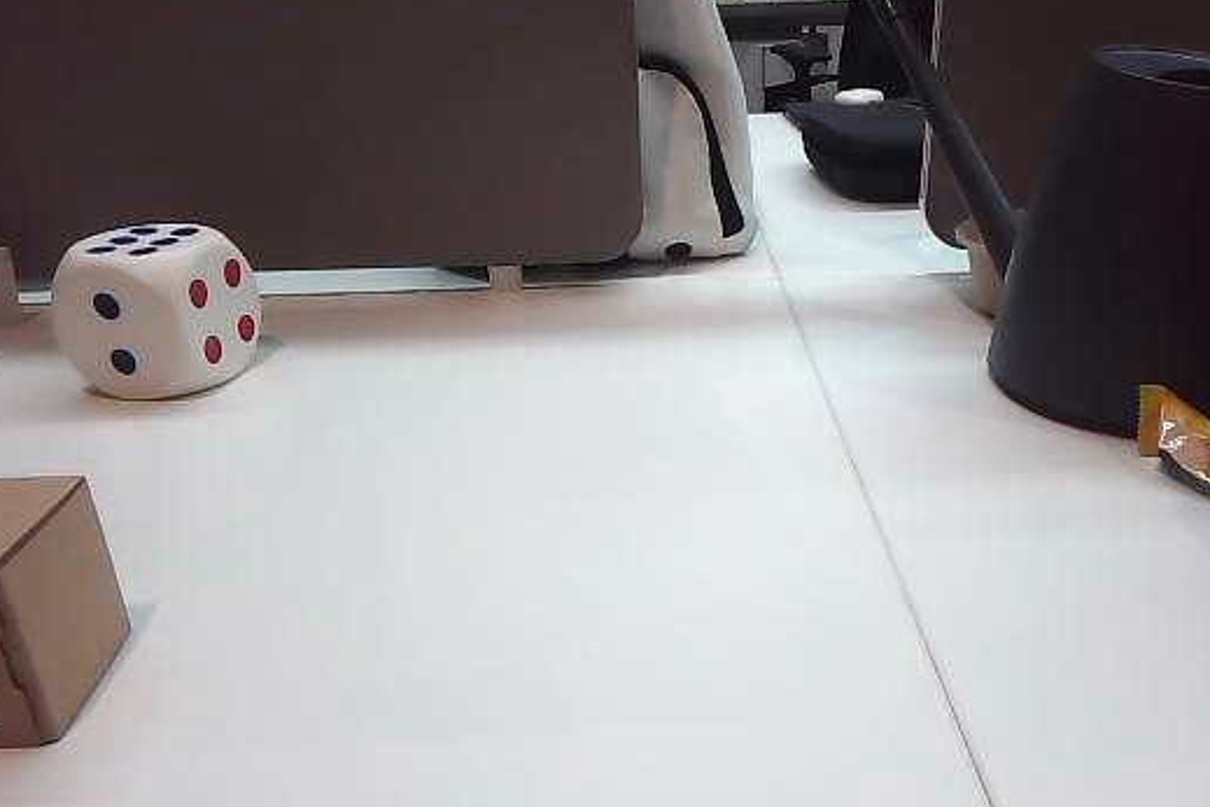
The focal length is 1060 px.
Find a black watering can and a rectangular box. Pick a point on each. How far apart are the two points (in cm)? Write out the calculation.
Black watering can: at (1143, 267), depth ~ 50.2 cm
Rectangular box: at (29, 623), depth ~ 33.7 cm
Gap across the image ~ 44.6 cm
Depth gap = 50.2 - 33.7 = 16.5 cm
Total distance = sqrt(gap across the image**2 + depth gap**2) = sqrt(44.6**2 + 16.5**2) = 47.6 cm
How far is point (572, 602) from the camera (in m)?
0.412
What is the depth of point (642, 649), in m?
0.385
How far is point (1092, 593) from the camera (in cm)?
41.0
